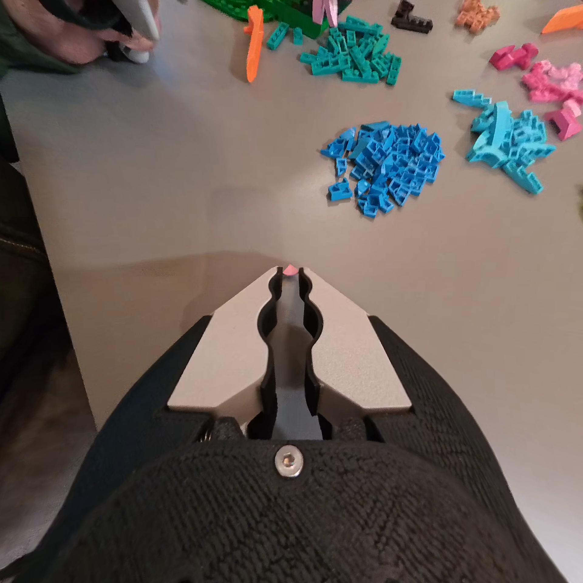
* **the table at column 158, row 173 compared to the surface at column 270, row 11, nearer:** The table at column 158, row 173
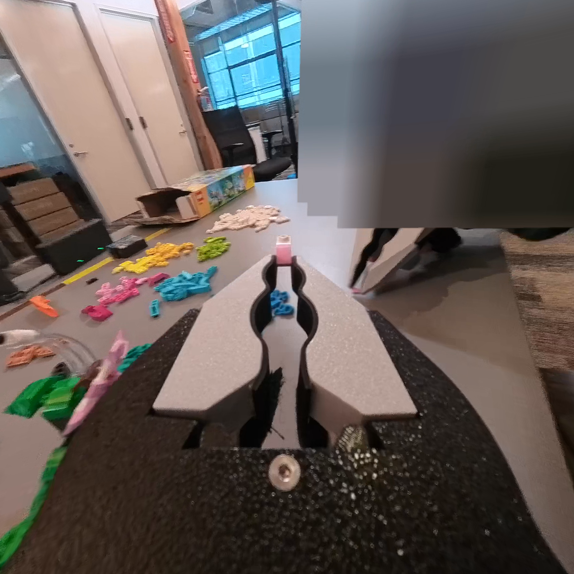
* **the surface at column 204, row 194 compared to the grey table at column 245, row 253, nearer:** The grey table at column 245, row 253
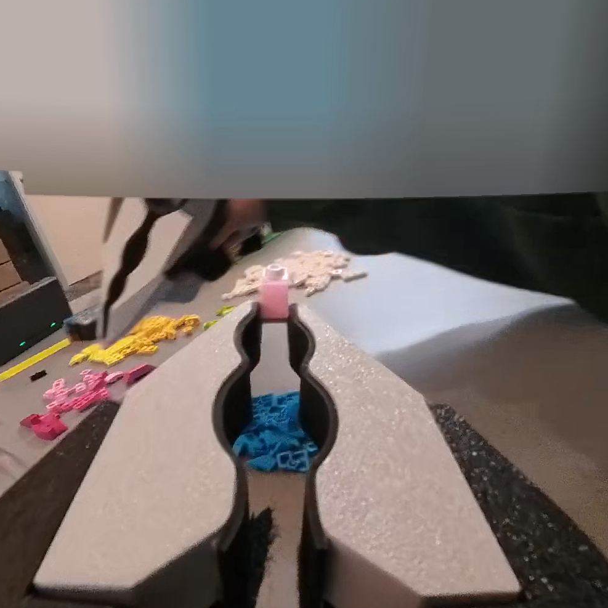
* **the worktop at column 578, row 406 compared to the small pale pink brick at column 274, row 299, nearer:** The small pale pink brick
